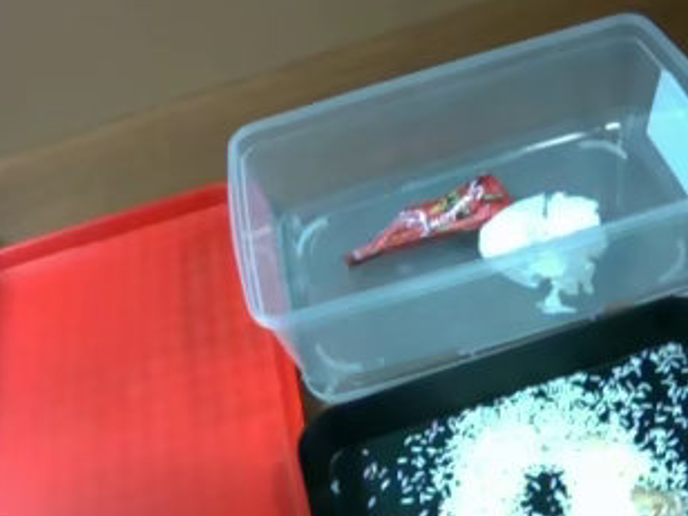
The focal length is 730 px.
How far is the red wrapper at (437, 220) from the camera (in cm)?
55.1
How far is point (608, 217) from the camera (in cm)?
53.6
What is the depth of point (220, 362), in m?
0.533
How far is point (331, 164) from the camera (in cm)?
56.3
